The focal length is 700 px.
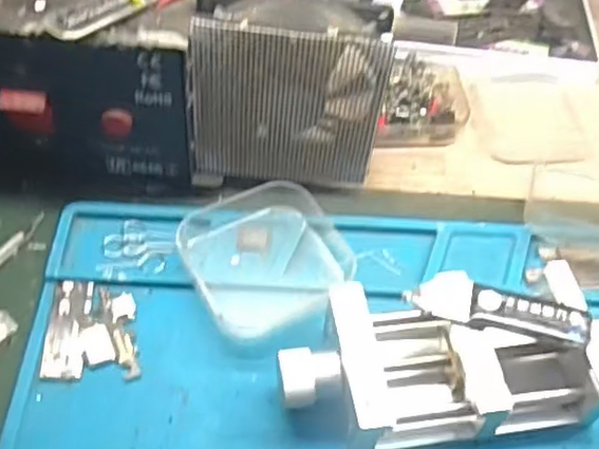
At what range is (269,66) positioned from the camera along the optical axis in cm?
28.5

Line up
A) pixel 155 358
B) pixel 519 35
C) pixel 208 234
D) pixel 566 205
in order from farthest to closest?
pixel 519 35 > pixel 566 205 > pixel 208 234 > pixel 155 358

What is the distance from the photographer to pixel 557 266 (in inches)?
10.81

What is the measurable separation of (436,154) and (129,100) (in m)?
0.160

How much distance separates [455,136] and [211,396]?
0.623 feet

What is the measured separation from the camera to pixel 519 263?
12.21 inches

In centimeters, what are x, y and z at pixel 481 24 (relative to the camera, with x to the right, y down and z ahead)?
(10.9, -11.9, 41.9)

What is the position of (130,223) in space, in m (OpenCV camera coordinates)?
(-0.075, 0.000, 0.313)

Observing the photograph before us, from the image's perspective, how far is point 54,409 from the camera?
0.258 metres

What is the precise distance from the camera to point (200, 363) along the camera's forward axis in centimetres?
27.2

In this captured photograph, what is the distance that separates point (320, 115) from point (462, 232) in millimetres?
84

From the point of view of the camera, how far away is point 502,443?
0.260 m

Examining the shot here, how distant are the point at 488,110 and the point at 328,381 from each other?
0.196 m

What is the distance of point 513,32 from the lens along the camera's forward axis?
0.419 metres

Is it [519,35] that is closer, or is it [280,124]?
[280,124]

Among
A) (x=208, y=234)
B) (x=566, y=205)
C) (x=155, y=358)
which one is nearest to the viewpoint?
(x=155, y=358)

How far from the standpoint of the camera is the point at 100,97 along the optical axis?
280mm

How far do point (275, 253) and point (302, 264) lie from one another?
13 millimetres

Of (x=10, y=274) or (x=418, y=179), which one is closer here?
(x=10, y=274)

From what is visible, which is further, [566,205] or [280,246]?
[566,205]

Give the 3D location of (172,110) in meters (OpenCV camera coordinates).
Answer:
(-0.052, -0.047, 0.289)

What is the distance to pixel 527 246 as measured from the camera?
316 mm

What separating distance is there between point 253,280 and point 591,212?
0.170m
